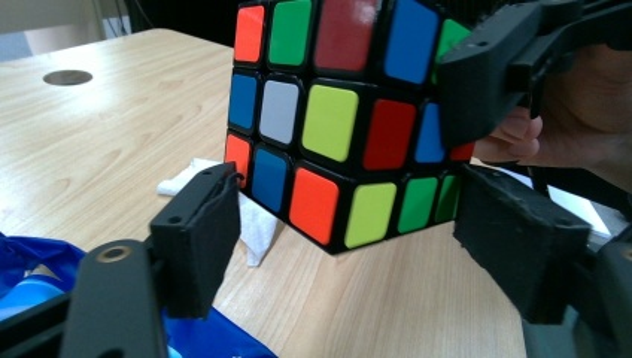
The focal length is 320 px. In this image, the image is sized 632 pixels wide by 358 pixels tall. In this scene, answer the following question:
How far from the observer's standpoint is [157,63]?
0.46 metres

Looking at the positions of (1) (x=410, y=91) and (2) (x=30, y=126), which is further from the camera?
(2) (x=30, y=126)

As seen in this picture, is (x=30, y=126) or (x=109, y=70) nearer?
(x=30, y=126)

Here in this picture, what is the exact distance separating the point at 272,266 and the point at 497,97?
17.2 centimetres

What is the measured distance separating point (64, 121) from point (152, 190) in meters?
0.14

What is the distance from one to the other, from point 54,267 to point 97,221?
0.203 ft

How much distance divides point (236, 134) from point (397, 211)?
0.210 ft

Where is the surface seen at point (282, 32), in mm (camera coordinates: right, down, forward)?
(-9, -44, 96)

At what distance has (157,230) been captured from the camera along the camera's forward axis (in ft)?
0.23

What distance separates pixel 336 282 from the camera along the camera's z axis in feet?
0.71

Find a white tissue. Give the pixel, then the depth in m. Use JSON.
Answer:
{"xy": [257, 217], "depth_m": 0.248}

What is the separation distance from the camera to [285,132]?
0.10 metres

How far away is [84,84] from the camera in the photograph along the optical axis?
37.8 cm

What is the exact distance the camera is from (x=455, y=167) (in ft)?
0.33

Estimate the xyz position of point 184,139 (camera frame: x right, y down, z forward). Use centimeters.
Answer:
(-12.9, -3.9, 32.1)

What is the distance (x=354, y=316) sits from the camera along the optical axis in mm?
198

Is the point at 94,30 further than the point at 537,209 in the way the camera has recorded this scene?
Yes

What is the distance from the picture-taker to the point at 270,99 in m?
0.10
